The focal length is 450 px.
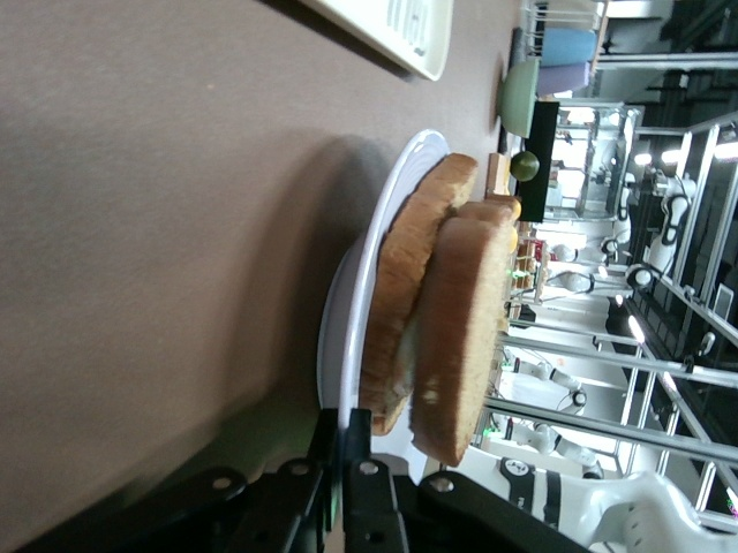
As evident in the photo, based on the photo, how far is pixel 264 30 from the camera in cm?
13.3

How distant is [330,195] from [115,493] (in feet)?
0.429

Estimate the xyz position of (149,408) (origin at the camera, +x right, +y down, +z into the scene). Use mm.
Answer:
(-56, 32, 111)

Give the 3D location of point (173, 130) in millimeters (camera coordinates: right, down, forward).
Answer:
(-47, -36, 106)

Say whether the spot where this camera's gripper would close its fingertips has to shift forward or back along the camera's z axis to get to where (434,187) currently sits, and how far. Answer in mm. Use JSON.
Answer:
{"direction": "forward", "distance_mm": 35}

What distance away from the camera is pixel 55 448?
0.089 meters

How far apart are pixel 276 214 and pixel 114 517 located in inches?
3.82

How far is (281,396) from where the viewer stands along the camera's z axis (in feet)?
0.575

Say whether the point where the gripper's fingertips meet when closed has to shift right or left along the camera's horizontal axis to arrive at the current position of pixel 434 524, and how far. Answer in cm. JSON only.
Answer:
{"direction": "right", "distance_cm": 2.5}

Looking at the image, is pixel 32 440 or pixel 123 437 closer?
pixel 32 440

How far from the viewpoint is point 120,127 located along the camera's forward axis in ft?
0.303

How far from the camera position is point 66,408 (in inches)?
3.52

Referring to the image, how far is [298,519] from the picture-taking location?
0.311 feet

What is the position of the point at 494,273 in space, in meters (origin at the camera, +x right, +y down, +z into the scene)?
(0.049, -0.003, 0.182)

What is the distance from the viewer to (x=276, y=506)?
3.96 inches

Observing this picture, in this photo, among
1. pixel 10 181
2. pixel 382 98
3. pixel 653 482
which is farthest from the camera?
pixel 653 482

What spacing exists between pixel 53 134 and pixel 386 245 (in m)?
0.108

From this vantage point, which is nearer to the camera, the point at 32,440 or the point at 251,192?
the point at 32,440

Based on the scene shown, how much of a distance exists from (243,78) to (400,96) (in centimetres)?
15.8

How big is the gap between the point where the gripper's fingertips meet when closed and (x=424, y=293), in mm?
65

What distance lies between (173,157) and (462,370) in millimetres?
112

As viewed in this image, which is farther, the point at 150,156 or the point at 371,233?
the point at 371,233

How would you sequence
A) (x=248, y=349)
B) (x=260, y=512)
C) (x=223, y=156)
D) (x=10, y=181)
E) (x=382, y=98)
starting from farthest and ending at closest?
(x=382, y=98) > (x=248, y=349) > (x=223, y=156) > (x=260, y=512) > (x=10, y=181)

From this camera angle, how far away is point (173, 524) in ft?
0.319

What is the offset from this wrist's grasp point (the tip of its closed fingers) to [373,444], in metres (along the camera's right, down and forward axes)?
(0.011, 0.029, 0.086)

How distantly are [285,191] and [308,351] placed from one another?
71mm

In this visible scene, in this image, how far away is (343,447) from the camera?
0.138 meters
